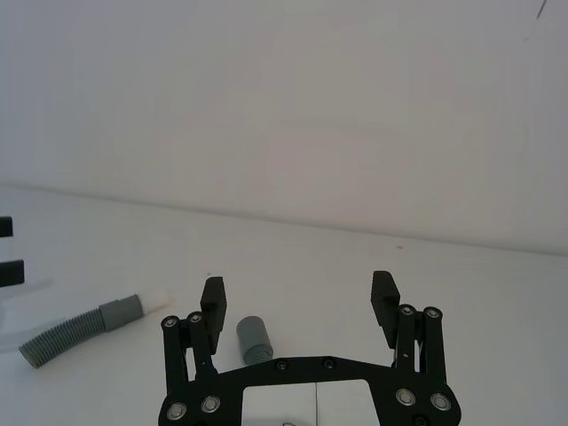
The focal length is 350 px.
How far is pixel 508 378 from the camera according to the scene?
1.080 feet

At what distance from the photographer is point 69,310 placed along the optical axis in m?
0.372

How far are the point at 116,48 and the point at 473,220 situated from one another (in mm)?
583

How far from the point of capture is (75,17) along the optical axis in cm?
47.7

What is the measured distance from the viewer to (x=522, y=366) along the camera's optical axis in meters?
0.343

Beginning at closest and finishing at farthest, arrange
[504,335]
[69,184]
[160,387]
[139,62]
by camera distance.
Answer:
1. [160,387]
2. [504,335]
3. [139,62]
4. [69,184]

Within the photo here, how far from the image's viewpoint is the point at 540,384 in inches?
12.82

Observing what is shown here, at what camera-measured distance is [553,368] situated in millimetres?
343

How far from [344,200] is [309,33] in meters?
0.244

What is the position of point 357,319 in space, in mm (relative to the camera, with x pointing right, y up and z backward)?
(80, -119, -388)

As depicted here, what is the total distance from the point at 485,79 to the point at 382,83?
0.126 metres

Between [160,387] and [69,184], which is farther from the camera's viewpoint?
[69,184]

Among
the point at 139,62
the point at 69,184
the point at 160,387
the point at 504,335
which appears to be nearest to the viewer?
the point at 160,387

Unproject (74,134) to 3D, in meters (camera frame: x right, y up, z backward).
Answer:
(-0.350, 0.131, -0.574)

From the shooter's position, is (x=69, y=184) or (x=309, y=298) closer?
(x=309, y=298)

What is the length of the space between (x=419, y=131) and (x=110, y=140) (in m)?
0.481

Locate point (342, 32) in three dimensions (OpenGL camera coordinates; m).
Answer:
(0.070, 0.224, -0.428)

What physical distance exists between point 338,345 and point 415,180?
0.279m

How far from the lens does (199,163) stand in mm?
563

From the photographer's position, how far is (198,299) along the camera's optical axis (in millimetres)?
400

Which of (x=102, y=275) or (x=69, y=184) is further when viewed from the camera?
(x=69, y=184)

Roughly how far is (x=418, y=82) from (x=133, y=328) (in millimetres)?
440

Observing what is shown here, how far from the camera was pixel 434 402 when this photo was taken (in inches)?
4.04
